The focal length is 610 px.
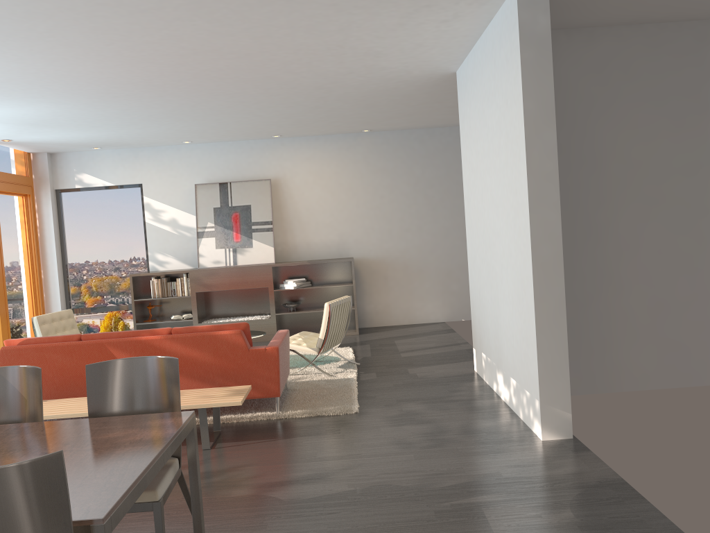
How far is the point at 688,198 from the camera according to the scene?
5306 mm

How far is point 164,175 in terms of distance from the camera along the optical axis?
9869 millimetres

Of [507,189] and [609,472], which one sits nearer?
[609,472]

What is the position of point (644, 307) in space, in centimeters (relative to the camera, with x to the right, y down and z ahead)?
(252, 40, 534)

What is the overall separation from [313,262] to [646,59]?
5397 millimetres

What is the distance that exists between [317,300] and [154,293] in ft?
8.19

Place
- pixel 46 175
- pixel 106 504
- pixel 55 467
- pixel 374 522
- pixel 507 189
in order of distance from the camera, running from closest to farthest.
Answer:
pixel 55 467, pixel 106 504, pixel 374 522, pixel 507 189, pixel 46 175

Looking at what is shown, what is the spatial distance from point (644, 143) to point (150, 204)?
7.39m

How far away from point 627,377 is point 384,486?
277cm

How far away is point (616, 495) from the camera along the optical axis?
11.1 ft

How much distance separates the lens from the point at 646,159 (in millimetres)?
5286

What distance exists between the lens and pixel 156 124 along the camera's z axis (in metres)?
8.08

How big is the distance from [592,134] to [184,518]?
4.32 metres

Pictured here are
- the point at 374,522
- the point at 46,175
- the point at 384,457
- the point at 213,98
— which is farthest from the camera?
the point at 46,175

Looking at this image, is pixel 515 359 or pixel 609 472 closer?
pixel 609 472

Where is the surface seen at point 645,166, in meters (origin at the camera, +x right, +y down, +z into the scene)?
(2.50, -0.82, 5.29)

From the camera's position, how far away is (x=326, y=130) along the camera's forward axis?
9.41 meters

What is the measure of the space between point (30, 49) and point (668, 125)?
5277 millimetres

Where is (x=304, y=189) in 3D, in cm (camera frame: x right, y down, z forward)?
(-81, -115, 992)

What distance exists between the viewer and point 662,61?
5254mm

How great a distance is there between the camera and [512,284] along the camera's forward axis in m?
4.82

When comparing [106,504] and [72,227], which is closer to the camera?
[106,504]

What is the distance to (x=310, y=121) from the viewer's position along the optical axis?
8586 millimetres
